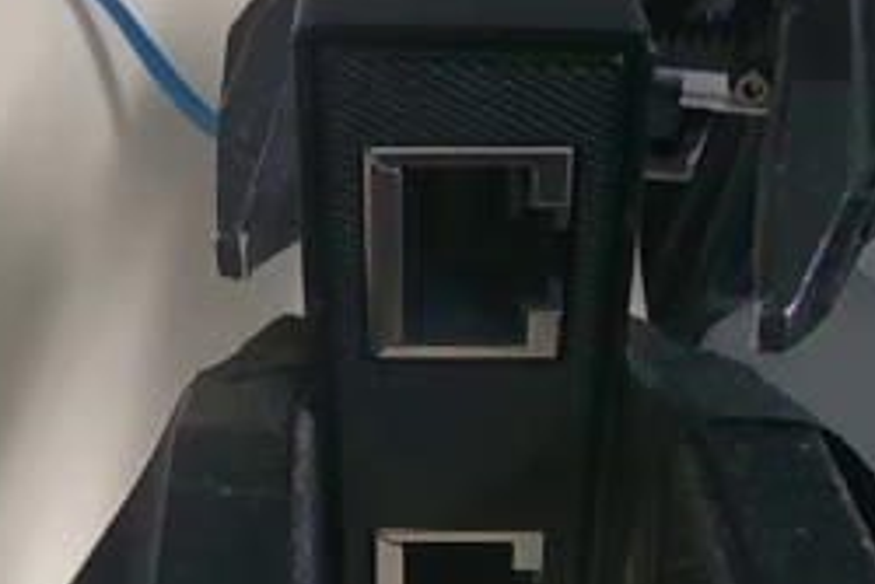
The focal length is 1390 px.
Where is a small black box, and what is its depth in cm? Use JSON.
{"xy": [470, 29], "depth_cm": 7.7}
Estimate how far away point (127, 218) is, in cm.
32.7
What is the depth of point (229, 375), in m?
0.09
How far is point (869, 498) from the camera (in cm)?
7.4
